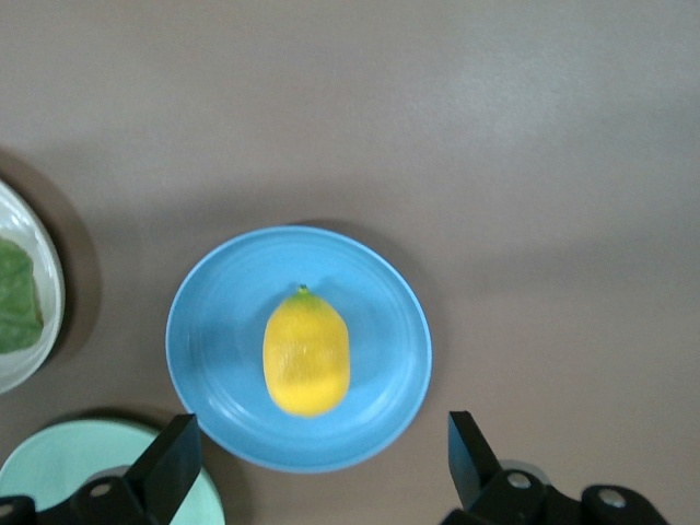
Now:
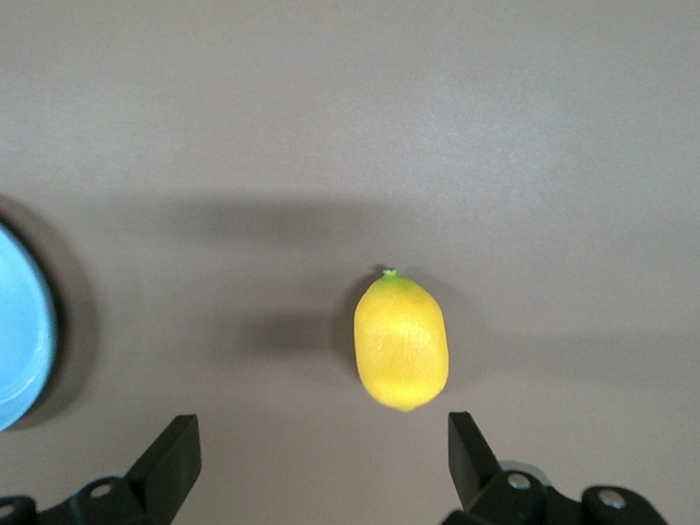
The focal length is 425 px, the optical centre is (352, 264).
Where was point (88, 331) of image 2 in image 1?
[439, 336]
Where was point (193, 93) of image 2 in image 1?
[534, 72]
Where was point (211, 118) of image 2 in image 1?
[556, 93]
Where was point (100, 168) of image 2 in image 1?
[440, 170]
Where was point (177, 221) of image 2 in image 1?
[526, 205]
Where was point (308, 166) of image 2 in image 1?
[663, 120]
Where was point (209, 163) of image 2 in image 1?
[557, 140]
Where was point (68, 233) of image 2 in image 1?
[412, 243]
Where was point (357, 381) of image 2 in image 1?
out of view
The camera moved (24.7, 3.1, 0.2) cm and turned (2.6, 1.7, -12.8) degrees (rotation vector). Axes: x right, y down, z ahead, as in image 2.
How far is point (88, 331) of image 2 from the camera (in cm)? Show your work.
Same point in image 1: (439, 336)
Lens distortion: small
Without the rotation = (439, 336) rotated by (-2.6, -1.7, 12.8) degrees = (407, 372)
Disparity in x = 407 - 88 = 319 px
Pixels from centre = 407 - 352 = 55 px
Depth = (focal length * move right - pixels from centre * move ahead) / disparity = (425 * 24.7 - 55 * 0.2) / 319 = (10497.5 - 11) / 319 = 10486.5 / 319 = 32.9 cm
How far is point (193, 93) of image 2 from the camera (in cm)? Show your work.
Same point in image 1: (534, 72)
Lens distortion: small
Without the rotation = (534, 72) rotated by (-2.6, -1.7, 12.8) degrees = (551, 139)
Disparity in x = 551 - 193 = 358 px
Pixels from centre = 551 - 352 = 199 px
Depth = (focal length * move right - pixels from centre * move ahead) / disparity = (425 * 24.7 - 199 * 0.2) / 358 = (10497.5 - 39.8) / 358 = 10457.7 / 358 = 29.2 cm
